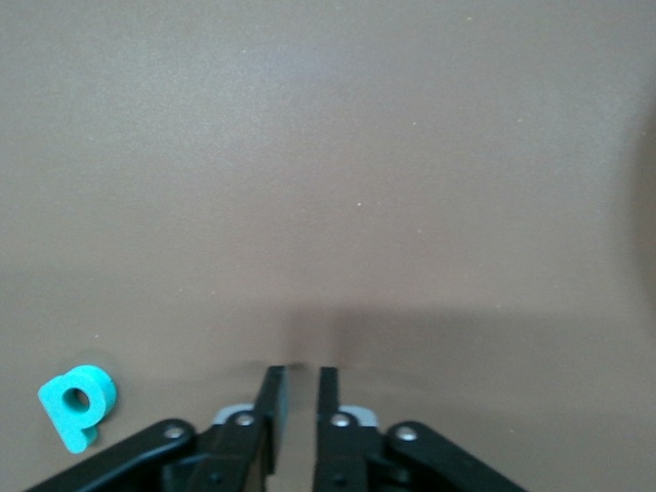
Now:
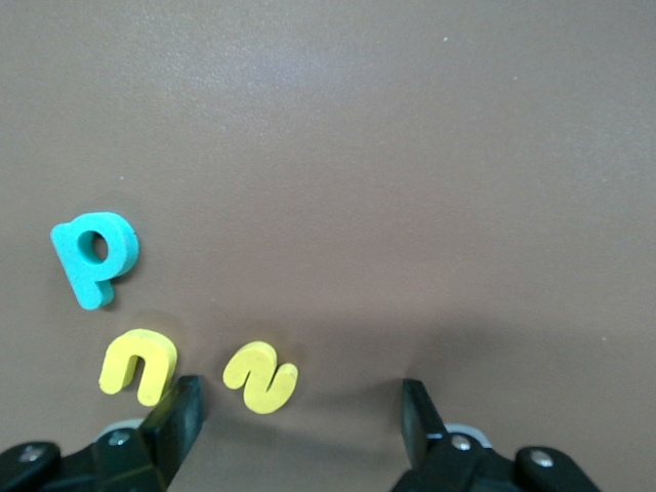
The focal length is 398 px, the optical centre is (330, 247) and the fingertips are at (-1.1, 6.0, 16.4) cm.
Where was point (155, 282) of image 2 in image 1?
[133, 418]
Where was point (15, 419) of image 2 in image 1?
out of view
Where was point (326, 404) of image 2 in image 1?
out of view
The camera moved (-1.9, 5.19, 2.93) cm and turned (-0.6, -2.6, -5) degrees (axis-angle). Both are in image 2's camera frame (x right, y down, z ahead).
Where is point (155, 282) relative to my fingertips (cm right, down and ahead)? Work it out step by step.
Same point in image 1: (133, 418)
Lens distortion: small
Corrected for the turn = (133, 418) rotated by (0.6, 2.6, 5) degrees = (142, 393)
Shift in y = 393 - 282 = 111 px
Pixels from centre = 393 - 247 = 146 px
Depth = (focal length * move down - pixels from centre * move ahead) / shift = (398 * 5.19 - 146 * 2.93) / 111 = (2065.62 - 427.78) / 111 = 1637.84 / 111 = 14.8 cm
Right of the camera = (x - centre x) * depth / focal length = (155 - 330) * 14.8 / 398 = -6.5 cm
Down from the camera = (y - centre y) * depth / focal length = (282 - 247) * 14.8 / 398 = 1.3 cm
From the fingertips = (right, down, depth) - fingertips = (-6.5, 1.3, 14.8) - (-1.1, 6.0, 16.4) = (-5.4, -4.7, -1.6) cm
Between the fingers? no
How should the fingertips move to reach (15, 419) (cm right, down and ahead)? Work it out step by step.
Same point in image 1: out of view, so can't triangulate
Depth ≈ 15.0 cm
Right of the camera ≈ -12.0 cm
Down from the camera ≈ 6.6 cm
From the fingertips = (right, down, depth) - fingertips = (-12.0, 6.6, 15.0) - (-1.1, 6.0, 16.4) = (-10.9, 0.6, -1.4) cm
Between the fingers? no
